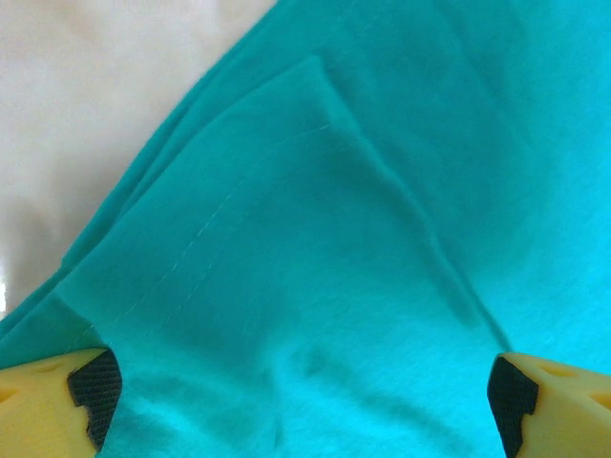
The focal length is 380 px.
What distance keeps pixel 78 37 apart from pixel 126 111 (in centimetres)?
1.7

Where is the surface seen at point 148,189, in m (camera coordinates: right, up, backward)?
(-0.036, 0.010, -0.089)

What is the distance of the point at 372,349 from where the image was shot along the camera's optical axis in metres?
0.116

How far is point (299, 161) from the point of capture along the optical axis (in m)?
0.097

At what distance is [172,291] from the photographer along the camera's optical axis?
9.6cm

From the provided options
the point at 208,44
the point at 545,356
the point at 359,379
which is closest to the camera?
the point at 208,44

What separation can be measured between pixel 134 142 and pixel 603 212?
150mm

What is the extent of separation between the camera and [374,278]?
11.1 cm

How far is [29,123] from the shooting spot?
0.261 ft

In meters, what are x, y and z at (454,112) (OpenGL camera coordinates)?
(0.044, 0.034, -0.105)

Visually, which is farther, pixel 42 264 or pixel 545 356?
pixel 545 356

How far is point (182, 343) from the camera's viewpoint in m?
0.098

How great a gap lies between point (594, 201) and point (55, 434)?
0.165m

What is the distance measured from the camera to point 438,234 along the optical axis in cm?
11.3

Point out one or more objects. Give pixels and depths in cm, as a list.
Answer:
- teal cloth (315, 259): 10.5 cm

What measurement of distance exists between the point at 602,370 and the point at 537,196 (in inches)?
3.34

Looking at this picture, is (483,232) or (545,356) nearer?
(483,232)

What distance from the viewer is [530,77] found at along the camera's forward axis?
109 mm
